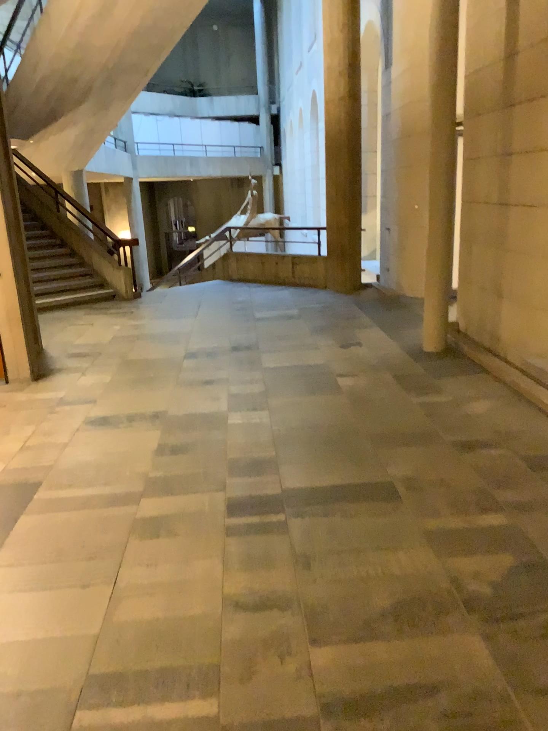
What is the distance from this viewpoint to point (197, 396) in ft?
15.8

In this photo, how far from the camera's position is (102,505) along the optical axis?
10.5 ft

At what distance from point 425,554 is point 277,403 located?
2134 mm

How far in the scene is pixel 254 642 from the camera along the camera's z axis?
2164 mm

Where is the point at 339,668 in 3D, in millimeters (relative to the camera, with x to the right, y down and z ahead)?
(223, 1035, 2023)

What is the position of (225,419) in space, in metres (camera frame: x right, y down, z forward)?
(-0.34, 0.44, 4.34)

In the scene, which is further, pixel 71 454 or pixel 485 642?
pixel 71 454

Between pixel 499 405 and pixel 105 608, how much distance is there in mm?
3102

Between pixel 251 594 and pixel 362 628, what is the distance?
47 cm

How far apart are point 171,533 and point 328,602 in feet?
2.90

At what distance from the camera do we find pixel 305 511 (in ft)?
9.97

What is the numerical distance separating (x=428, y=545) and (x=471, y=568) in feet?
0.73

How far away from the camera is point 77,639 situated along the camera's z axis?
7.31ft

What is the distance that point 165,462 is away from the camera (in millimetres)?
3680

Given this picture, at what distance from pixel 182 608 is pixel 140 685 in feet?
1.28

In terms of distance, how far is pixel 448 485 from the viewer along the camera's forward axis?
3.22 metres

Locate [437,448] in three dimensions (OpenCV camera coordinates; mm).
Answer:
(998, 553, 3695)

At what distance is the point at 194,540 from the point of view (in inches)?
111

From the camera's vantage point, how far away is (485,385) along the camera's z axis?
191 inches
